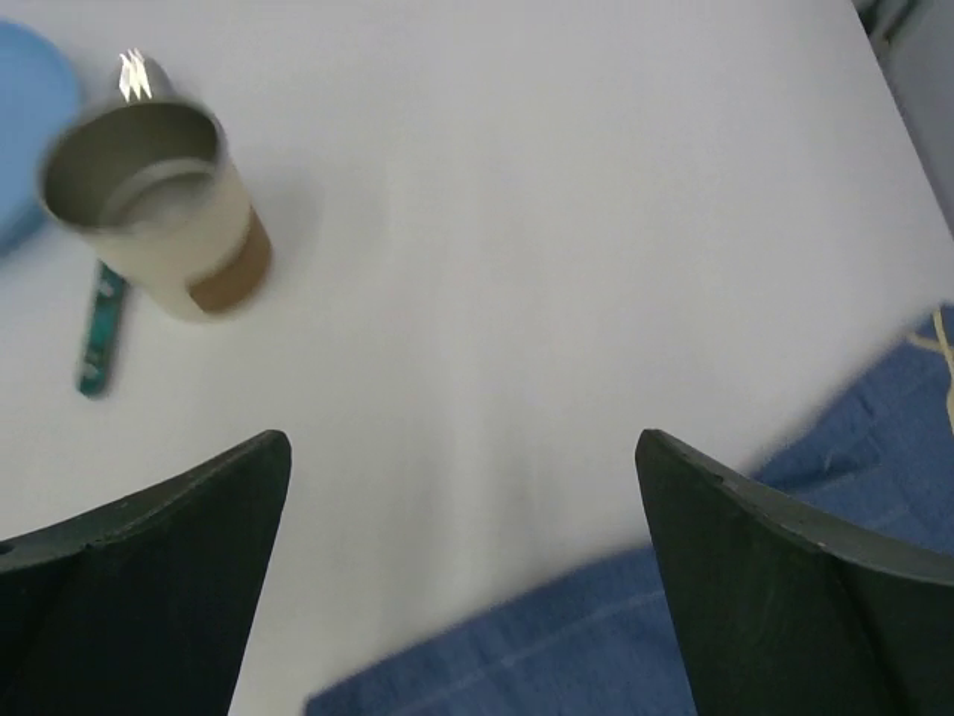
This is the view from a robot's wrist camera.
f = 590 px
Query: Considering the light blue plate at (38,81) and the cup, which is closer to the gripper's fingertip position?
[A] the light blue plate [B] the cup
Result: B
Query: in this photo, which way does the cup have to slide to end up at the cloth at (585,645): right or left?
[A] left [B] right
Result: B
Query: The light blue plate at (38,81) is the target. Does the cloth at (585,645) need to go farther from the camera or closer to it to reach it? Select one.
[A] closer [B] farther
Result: B
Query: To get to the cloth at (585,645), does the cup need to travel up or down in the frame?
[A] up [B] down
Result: B
